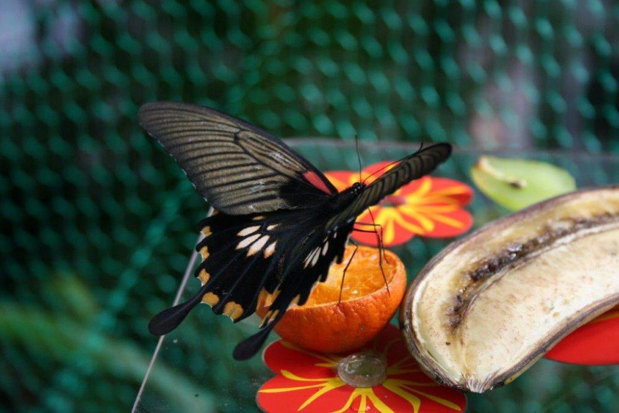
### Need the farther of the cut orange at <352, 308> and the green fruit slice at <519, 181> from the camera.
green fruit slice

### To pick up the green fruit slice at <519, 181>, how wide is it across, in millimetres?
27

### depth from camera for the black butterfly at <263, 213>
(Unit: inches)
18.6

